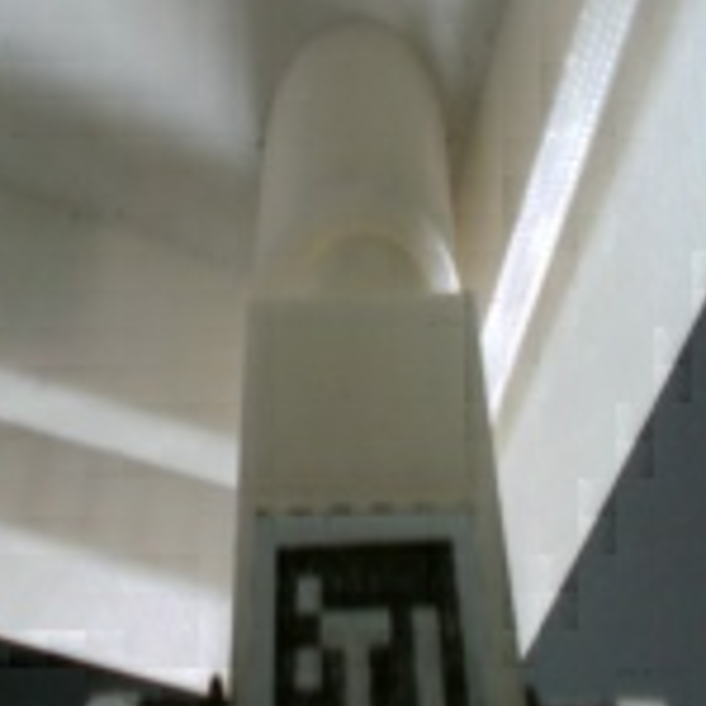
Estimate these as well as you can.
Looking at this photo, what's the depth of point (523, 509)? Roughly 13.6 centimeters
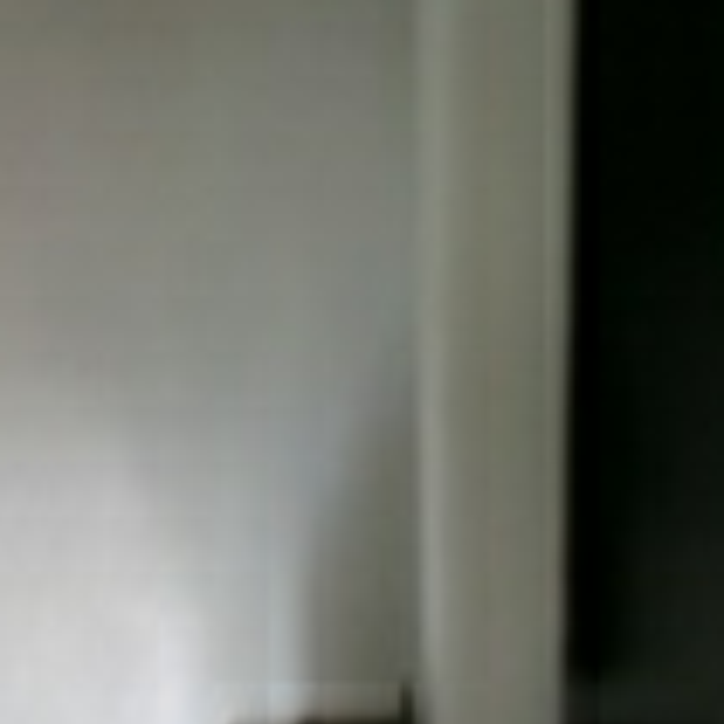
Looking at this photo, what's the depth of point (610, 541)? Roughly 8.8 centimeters
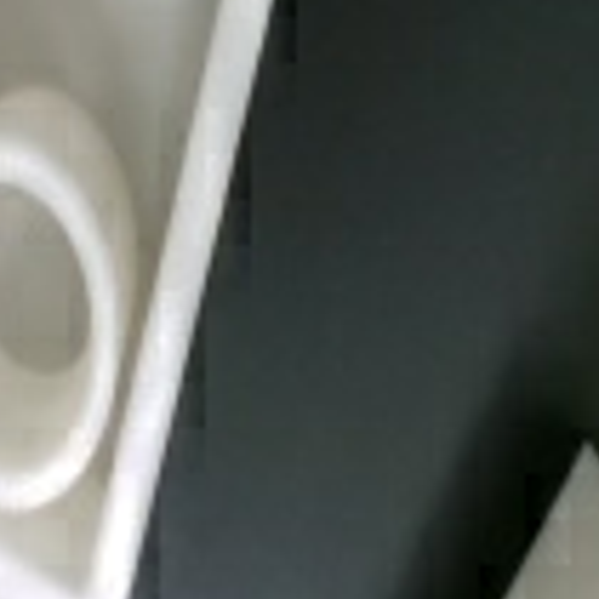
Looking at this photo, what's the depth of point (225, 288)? Roughly 16.0 centimeters
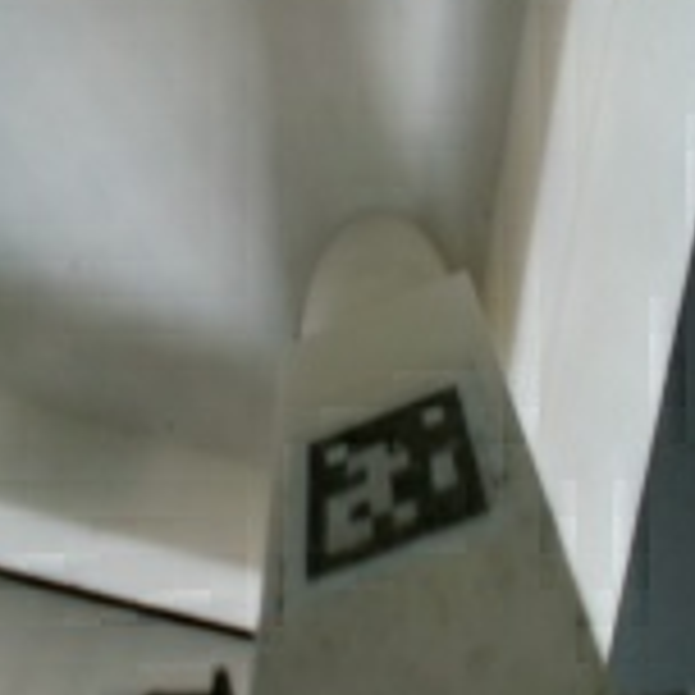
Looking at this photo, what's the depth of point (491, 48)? Roughly 13.8 centimeters
